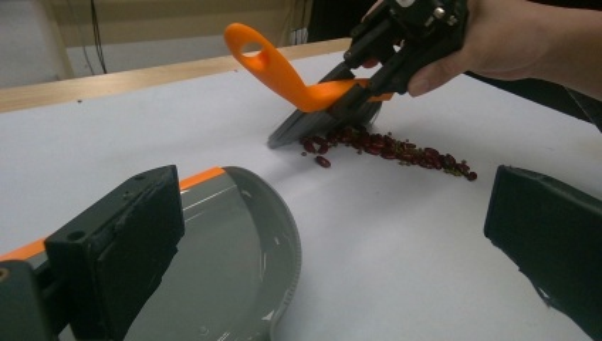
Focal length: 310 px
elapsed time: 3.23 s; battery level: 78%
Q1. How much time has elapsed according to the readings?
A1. The elapsed time is 3.23 s.

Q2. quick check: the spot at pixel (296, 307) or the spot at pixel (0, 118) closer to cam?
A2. spot at pixel (296, 307)

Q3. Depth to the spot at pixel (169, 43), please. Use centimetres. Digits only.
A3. 143.7

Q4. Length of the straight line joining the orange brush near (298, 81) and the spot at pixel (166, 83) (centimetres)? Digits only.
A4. 25.6

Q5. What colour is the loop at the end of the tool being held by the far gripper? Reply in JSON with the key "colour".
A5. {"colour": "orange"}

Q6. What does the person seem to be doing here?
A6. They seem to be using a gripper-held tool to sweep up small bits scattered on the table.

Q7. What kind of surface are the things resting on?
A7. They are resting on a plain, pale tabletop.

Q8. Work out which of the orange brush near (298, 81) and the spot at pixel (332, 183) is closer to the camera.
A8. orange brush near (298, 81)

